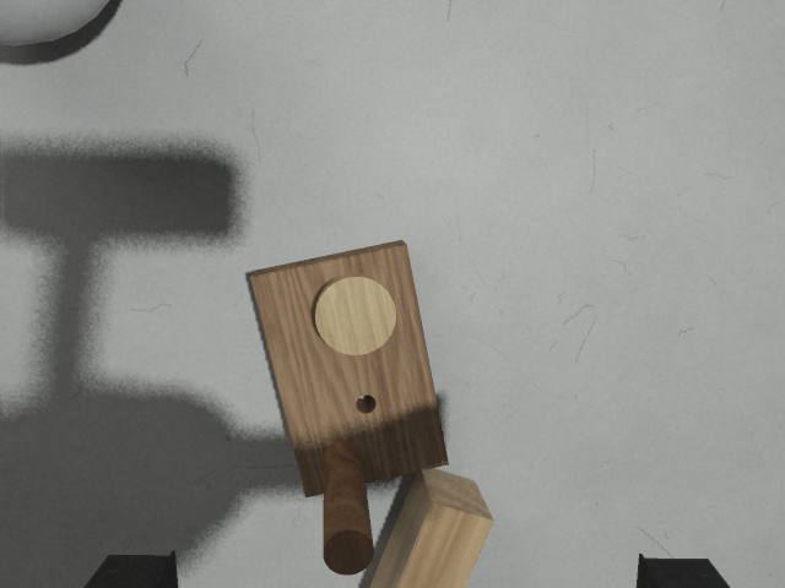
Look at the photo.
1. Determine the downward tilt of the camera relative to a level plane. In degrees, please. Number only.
77
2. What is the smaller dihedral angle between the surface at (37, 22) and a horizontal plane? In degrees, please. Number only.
77
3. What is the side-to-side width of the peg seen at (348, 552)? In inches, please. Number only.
0.6
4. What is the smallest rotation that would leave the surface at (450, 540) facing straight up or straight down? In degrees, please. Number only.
0
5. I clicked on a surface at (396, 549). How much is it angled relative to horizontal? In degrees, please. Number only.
90
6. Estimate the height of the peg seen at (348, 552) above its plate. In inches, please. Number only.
2.3
